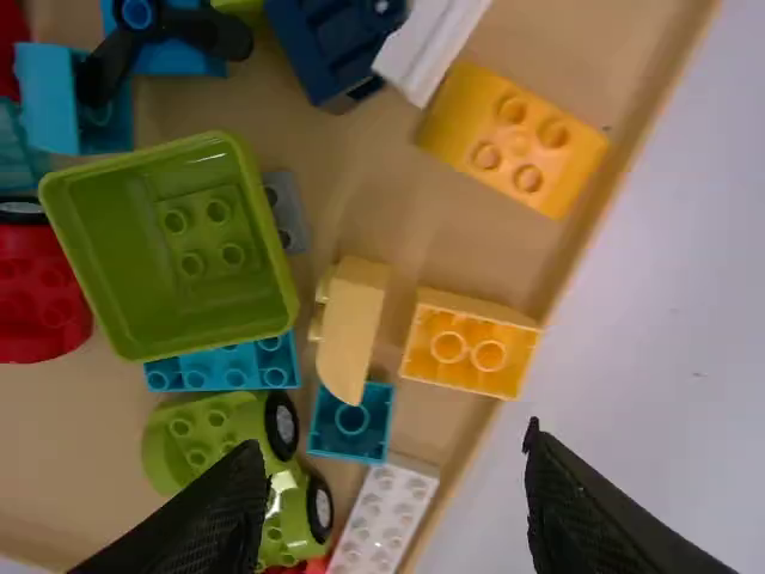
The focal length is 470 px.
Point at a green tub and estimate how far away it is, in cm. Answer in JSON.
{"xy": [172, 251], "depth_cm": 16.6}
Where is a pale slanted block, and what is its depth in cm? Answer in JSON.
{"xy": [352, 329], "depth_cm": 16.5}
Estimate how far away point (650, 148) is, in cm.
17.4
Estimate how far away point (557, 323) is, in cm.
19.9
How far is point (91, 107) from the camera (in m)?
0.15
